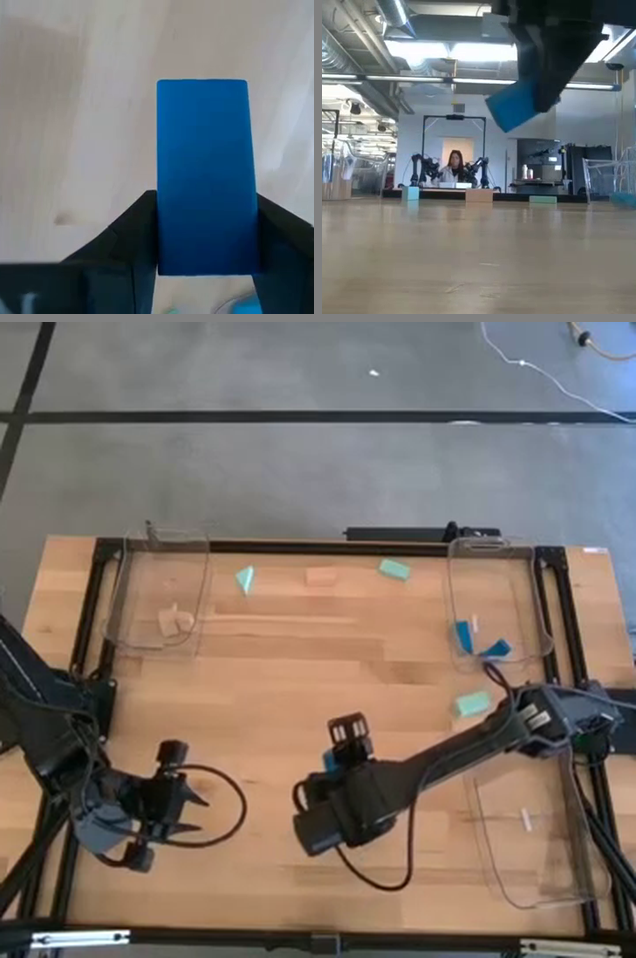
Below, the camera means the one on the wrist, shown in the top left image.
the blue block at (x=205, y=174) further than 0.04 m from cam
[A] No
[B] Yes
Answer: [B] Yes
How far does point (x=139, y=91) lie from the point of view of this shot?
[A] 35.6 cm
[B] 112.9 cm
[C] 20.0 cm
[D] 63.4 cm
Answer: [C] 20.0 cm
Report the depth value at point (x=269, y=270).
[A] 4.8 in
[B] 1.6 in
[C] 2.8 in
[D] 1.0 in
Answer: [C] 2.8 in
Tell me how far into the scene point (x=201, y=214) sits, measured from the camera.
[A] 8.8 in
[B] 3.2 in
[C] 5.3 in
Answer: [B] 3.2 in
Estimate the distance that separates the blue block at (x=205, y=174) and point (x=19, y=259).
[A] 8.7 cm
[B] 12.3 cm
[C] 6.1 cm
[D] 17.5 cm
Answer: [D] 17.5 cm
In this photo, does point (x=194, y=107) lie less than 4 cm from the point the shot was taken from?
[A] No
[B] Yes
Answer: [A] No
